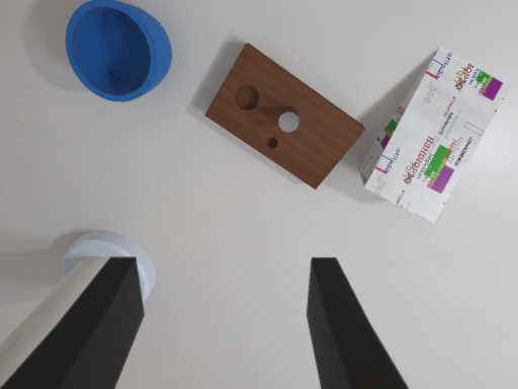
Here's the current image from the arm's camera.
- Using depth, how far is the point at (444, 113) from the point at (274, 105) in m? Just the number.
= 0.118
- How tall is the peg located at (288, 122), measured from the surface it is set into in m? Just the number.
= 0.019
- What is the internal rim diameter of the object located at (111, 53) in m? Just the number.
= 0.055
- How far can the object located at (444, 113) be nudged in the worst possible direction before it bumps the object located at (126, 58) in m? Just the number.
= 0.162
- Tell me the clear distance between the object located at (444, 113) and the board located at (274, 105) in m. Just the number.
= 0.015
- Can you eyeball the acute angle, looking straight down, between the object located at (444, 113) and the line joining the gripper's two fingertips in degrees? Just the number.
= 65
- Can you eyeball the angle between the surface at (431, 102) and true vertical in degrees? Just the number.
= 68
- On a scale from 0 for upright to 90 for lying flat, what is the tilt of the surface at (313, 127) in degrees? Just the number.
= 90
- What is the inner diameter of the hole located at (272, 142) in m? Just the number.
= 0.009
